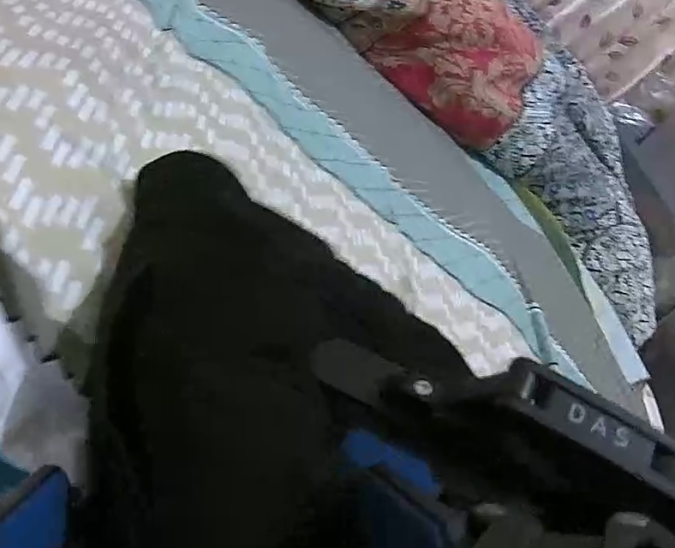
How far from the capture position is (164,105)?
325 mm

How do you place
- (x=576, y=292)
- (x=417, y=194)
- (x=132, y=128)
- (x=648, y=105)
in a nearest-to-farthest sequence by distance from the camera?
(x=132, y=128) → (x=417, y=194) → (x=576, y=292) → (x=648, y=105)

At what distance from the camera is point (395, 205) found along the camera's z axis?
51.9 centimetres

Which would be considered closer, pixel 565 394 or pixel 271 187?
pixel 565 394

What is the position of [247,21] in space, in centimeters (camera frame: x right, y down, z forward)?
(-6.8, -21.2, 50.2)

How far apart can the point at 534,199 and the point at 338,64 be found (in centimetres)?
41.5

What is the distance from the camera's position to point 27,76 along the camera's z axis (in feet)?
0.76

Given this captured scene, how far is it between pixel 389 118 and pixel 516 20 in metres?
0.29

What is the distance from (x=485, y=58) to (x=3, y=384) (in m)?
0.71

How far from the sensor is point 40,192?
0.21 meters

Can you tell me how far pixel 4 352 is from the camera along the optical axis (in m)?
0.17

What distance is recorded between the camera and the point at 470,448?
0.537 ft

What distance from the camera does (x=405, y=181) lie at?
572 millimetres

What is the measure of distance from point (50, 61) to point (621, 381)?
816mm

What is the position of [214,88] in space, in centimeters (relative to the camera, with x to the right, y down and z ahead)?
(-7.4, -11.7, 38.3)

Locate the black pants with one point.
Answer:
(209, 341)

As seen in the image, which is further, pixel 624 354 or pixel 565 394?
pixel 624 354

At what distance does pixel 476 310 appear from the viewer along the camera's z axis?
51.8 cm
